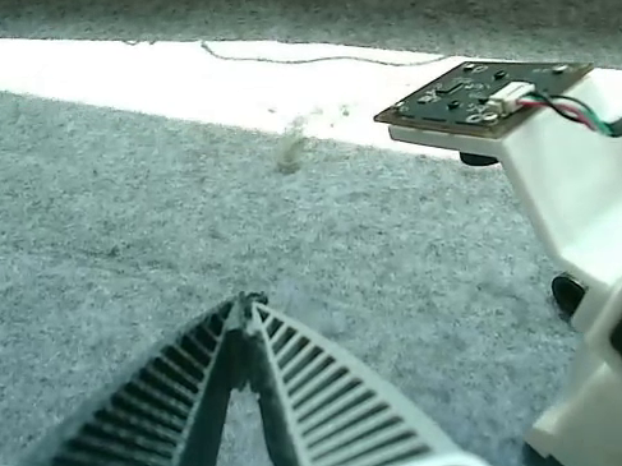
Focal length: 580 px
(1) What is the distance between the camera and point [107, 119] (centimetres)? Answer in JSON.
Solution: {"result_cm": 31.3}
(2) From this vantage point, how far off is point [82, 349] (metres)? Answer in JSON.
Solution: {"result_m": 0.226}
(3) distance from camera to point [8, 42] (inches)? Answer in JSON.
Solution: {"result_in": 14.2}
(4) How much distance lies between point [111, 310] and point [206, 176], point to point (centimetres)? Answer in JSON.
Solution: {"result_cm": 8.3}
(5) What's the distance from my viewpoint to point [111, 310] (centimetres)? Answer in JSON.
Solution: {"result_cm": 23.7}
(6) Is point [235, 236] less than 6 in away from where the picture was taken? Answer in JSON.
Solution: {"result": false}
